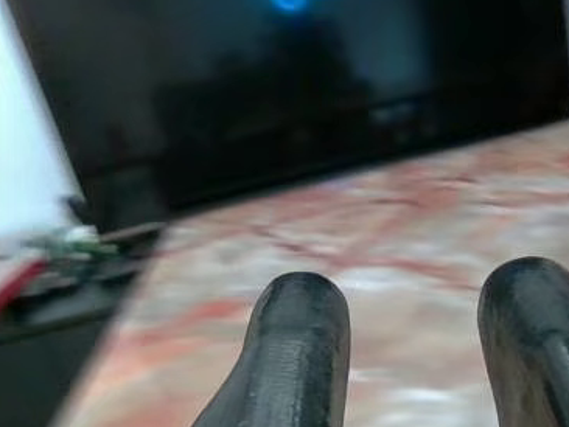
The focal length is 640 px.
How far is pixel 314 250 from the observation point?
604 millimetres

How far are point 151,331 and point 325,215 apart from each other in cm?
26.4

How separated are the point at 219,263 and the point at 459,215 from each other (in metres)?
0.25

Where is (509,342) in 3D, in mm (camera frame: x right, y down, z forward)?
(30, 17, 80)

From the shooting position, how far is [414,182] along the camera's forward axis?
0.75 meters

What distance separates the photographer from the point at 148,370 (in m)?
0.45

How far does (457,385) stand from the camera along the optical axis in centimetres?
32.2

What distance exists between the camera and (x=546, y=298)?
8.2 cm

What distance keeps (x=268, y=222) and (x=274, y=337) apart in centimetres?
67.0

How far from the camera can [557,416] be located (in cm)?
6.2

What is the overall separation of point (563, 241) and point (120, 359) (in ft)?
1.16

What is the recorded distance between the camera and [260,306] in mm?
97

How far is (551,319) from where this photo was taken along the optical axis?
0.251 ft

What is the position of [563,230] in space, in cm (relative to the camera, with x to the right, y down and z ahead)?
(22.7, 1.3, 48.4)

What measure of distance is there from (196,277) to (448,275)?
0.27 metres

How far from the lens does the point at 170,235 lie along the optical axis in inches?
32.10

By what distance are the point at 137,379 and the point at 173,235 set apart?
0.38 metres

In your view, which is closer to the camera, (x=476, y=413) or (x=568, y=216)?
(x=476, y=413)

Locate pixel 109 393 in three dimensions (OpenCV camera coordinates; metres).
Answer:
(-0.118, 0.123, 0.434)
